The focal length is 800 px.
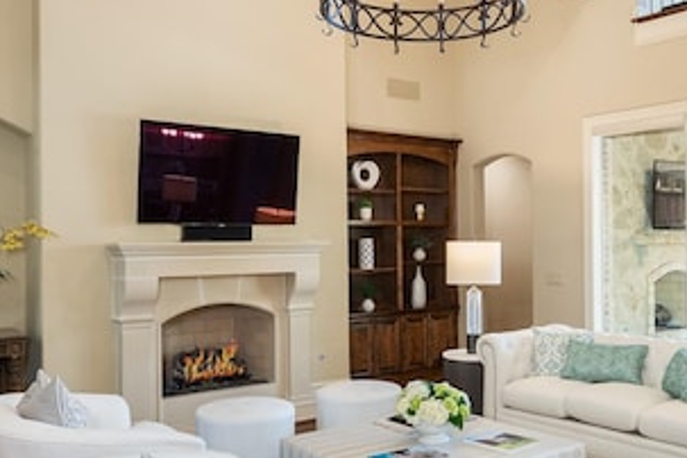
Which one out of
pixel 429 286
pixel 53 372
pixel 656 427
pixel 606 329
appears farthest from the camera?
pixel 429 286

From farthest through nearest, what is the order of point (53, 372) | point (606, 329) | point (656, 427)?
point (606, 329) > point (53, 372) > point (656, 427)

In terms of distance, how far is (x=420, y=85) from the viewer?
8.04 meters

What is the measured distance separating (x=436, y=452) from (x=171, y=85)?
12.5 ft

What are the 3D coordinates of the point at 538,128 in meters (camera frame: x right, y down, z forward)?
(1.86, -0.96, 7.43)

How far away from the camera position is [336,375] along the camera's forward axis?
7.13m

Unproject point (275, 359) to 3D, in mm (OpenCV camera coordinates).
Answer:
(-555, 1092, 6774)

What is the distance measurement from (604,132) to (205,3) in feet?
11.6

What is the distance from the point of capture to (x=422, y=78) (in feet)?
26.4

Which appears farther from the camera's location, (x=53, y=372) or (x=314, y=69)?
(x=314, y=69)

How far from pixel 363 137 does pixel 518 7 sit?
164 inches

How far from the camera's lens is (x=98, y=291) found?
6.07m

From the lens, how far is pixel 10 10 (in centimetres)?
602

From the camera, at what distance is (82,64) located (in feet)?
19.7

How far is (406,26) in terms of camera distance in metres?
7.95

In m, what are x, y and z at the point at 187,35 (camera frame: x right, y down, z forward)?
(-1.22, -1.54, 6.43)

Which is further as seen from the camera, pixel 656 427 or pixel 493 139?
pixel 493 139

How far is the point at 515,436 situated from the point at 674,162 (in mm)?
3350

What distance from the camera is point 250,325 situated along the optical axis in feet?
22.6

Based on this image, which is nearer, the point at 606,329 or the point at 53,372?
the point at 53,372

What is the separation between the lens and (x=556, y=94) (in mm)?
7224

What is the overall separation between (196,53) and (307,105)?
3.46 ft

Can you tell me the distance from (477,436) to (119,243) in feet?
10.4
